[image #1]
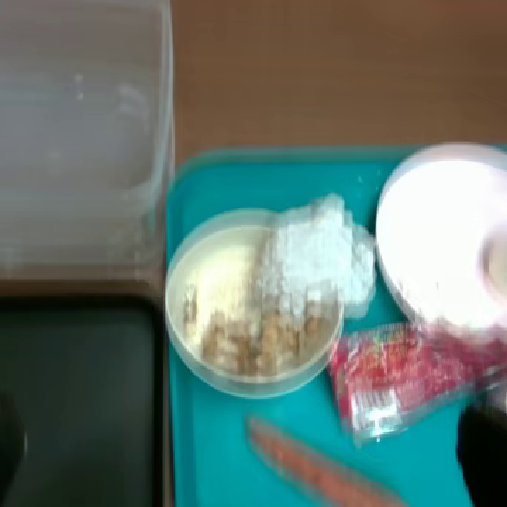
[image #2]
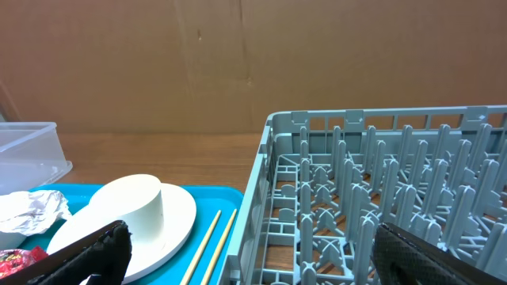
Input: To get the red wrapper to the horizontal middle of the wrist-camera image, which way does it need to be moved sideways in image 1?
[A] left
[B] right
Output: A
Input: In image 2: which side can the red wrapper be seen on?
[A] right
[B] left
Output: B
